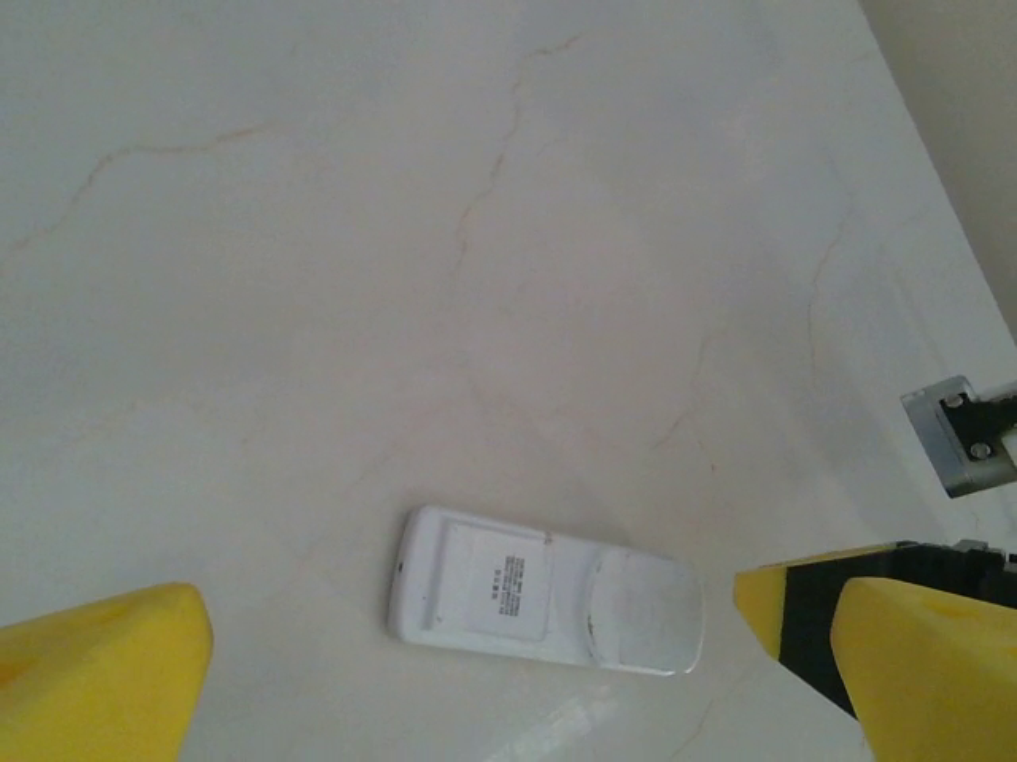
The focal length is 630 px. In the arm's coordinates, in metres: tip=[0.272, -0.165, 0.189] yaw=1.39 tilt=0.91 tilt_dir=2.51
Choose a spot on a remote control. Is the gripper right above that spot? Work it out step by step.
Remote control: pixel (541, 596)
Going straight down, the gripper lands at: (297, 606)
Error right in the image ≈ 0.100 m
Error up in the image ≈ 0.004 m
Image right, in the arm's axes = (cos(yaw), sin(yaw)) = (cos(1.39), sin(1.39)) = (0.180, 0.984)
Image up, in the arm's axes = (-sin(yaw), cos(yaw)) = (-0.984, 0.180)
Move = error right × image right + error up × image up = 0.100 × (0.180, 0.984) + 0.004 × (-0.984, 0.180) = (0.014, 0.099) m
Target = tip + move = (0.272, -0.165) + (0.014, 0.099) = (0.286, -0.066) m
Length of the move = √(0.014² + 0.099²) = 0.100 m
Lined up (within 0.02 m)? 0.100 ≥ 0.02, so no
